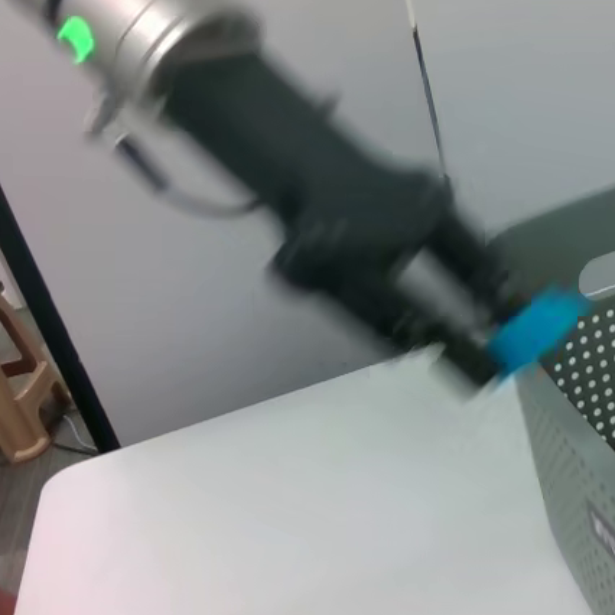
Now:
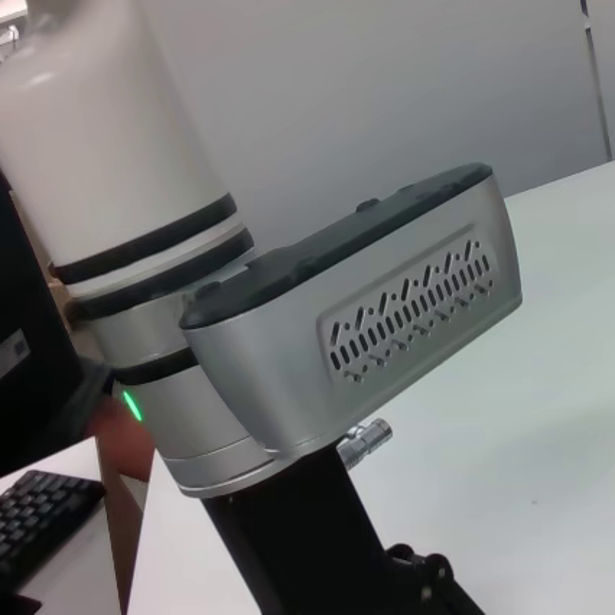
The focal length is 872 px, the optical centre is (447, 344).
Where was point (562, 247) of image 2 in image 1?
[431, 414]
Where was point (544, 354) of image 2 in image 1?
[412, 523]
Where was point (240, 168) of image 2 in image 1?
[116, 334]
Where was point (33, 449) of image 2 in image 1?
out of view
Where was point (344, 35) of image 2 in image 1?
[224, 212]
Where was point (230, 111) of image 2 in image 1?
[108, 281]
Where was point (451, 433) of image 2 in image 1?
[319, 609]
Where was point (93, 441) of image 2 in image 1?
out of view
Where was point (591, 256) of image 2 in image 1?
[458, 423]
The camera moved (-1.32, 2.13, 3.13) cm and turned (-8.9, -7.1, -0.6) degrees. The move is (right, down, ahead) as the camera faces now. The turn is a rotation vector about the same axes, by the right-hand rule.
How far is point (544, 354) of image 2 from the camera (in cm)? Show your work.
Same point in image 1: (412, 523)
Lens distortion: small
Corrected for the turn = (412, 523) rotated by (8.9, 7.1, 0.6) degrees = (519, 385)
Disparity in y = 385 - 354 = 31 px
Pixels from centre = 385 - 344 = 41 px
Depth = (focal length · move down - pixels from centre · move ahead) / disparity = (872 · 2.13 - 41 · 3.13) / 31 = (1857.36 - 128.33) / 31 = 1729.03 / 31 = 55.8 cm
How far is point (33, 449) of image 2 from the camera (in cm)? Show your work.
Same point in image 1: out of view, so can't triangulate
Depth ≈ 98.6 cm
